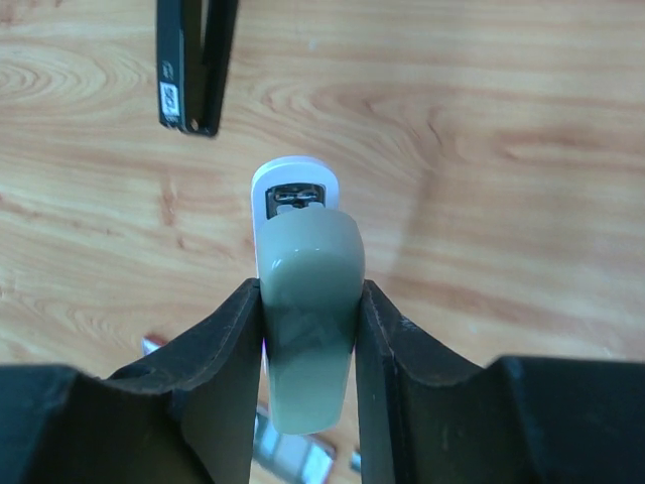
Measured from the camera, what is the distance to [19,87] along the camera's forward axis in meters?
0.386

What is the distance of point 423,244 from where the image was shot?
26.7 centimetres

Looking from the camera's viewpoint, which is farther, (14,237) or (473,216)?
(14,237)

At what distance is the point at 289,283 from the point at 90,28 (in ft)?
1.164

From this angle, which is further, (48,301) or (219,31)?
(48,301)

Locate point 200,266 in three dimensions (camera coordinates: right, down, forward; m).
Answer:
(-0.094, 0.019, 0.328)

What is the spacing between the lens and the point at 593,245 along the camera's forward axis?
0.774 ft

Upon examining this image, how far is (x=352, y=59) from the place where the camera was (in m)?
0.275

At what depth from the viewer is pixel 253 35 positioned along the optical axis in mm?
299

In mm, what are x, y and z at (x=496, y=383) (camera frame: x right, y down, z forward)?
(16, 13, 39)

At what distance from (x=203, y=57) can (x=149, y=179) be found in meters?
0.107

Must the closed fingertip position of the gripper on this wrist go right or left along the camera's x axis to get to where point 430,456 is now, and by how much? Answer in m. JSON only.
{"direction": "right", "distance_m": 0.026}

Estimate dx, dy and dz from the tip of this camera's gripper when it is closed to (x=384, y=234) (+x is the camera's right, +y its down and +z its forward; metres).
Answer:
(0.050, -0.022, 0.127)

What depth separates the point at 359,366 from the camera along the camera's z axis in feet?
0.392

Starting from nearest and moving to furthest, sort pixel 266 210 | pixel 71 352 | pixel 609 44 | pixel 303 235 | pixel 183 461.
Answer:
pixel 183 461 < pixel 303 235 < pixel 266 210 < pixel 609 44 < pixel 71 352

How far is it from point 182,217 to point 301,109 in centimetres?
12.4

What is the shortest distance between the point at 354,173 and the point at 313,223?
166mm

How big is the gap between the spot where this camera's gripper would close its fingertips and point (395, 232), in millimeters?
139

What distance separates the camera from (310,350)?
0.132 m

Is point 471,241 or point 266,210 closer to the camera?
point 266,210

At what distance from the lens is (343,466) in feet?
0.973

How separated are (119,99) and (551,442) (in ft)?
1.266

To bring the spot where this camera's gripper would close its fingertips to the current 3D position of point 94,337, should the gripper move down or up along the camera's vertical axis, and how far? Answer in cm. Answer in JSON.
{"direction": "down", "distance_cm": 6.7}

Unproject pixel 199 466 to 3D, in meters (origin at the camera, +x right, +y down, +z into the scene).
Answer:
(-0.020, 0.035, 0.067)

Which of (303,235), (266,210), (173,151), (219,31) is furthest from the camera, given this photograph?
(173,151)

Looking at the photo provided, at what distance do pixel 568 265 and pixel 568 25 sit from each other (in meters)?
0.129

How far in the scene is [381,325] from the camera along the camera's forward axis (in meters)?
0.101
